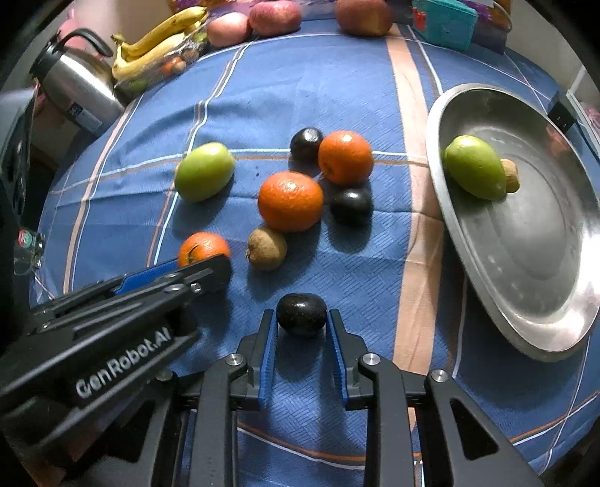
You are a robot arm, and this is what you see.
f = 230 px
<question>Distance of the spot at pixel (195, 146) from the lens?</question>
<answer>approximately 18.9 cm</answer>
<question>Distance of the spot at pixel (127, 332) from camera < 11 cm? Reply YES or NO.</question>
<answer>YES</answer>
<question>Distance of the spot at pixel (303, 427) from the lens?</question>
<answer>approximately 12.0 cm</answer>
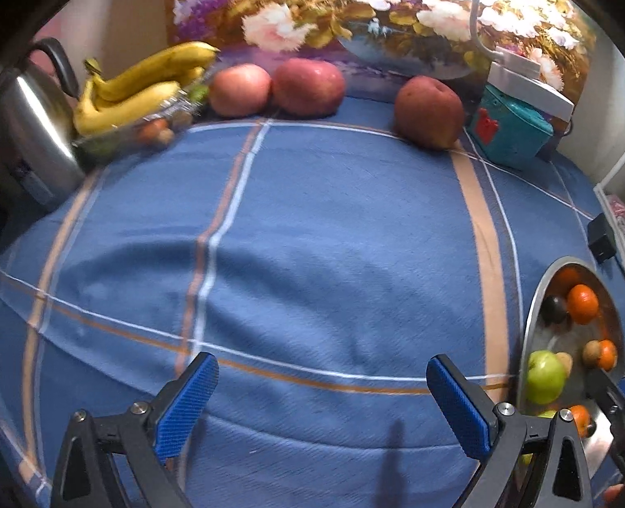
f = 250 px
<question>Distance of the spot at pixel (523, 315) from the lens?</question>
<answer>approximately 14.2 cm</answer>
<question>Distance of the spot at pixel (307, 146) from camera < 13 cm? Reply YES or NO.</question>
<answer>NO</answer>
<question>Distance of the spot at pixel (407, 252) from the lens?</question>
<answer>approximately 16.4 cm</answer>
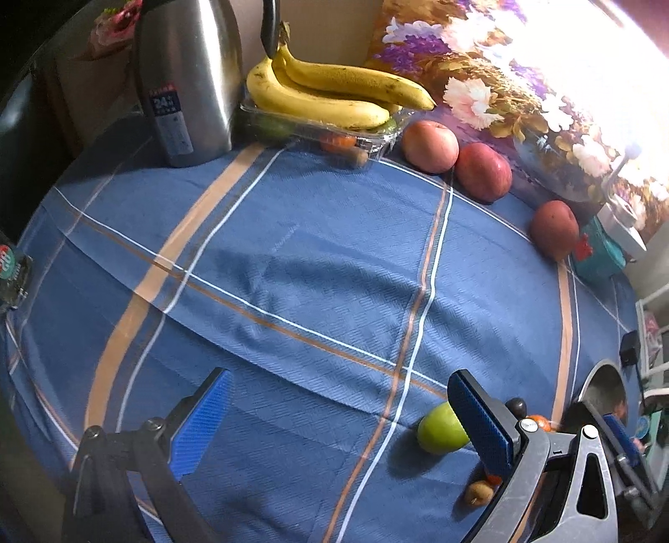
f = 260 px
<question>Distance of the spot at pixel (206, 436) from the lens?</question>
<answer>approximately 7.7 cm</answer>
<question>Distance of the spot at pixel (313, 224) from camera < 40 cm? Reply YES or NO.</question>
<answer>YES</answer>
<question>Distance of the spot at pixel (491, 136) from the lens?</question>
<answer>approximately 25.9 cm</answer>
